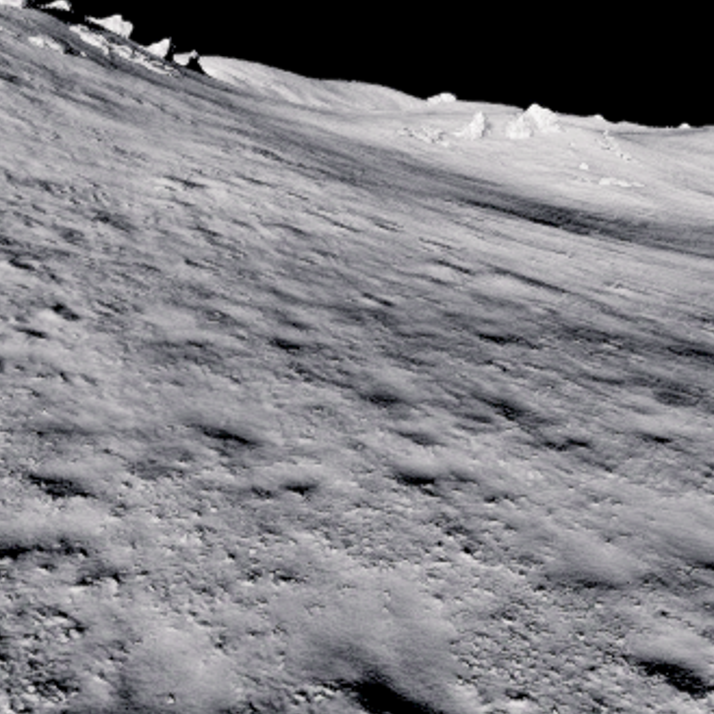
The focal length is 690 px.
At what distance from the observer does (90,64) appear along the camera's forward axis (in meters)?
44.6

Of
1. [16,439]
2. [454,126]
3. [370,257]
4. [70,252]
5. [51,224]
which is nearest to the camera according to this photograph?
[16,439]

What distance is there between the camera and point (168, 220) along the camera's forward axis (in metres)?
17.9

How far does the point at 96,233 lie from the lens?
51.8 feet

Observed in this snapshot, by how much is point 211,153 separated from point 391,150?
25.9 metres

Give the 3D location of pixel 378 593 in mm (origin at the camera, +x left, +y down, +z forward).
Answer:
(-211, 2037, 6057)

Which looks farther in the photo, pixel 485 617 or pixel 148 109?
pixel 148 109

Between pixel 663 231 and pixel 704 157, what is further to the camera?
pixel 704 157

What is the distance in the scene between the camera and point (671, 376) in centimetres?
1246

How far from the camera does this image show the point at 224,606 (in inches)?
226

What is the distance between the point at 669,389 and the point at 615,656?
23.9ft

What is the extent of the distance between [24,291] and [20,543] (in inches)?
266

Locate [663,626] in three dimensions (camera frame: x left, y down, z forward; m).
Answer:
(-2.75, 2.39, 6.04)

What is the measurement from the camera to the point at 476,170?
171 feet

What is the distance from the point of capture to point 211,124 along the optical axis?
36.9m

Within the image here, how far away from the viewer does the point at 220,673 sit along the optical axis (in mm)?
5100

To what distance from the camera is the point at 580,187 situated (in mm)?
51753

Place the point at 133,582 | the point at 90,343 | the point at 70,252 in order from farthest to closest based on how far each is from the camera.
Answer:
the point at 70,252
the point at 90,343
the point at 133,582

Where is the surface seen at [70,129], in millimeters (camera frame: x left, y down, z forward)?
(10624, -8599, 26858)

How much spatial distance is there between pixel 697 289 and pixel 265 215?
13.4 m

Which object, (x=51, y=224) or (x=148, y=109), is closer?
(x=51, y=224)

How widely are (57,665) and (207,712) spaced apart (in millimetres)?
1125

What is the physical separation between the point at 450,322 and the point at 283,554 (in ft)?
26.4
